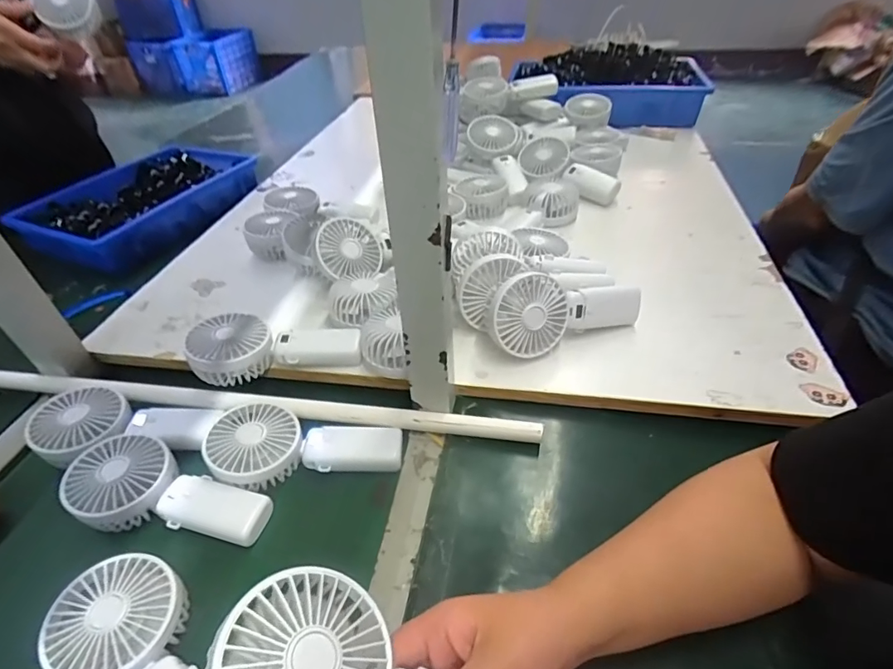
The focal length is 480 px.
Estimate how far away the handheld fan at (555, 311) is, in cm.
53.1
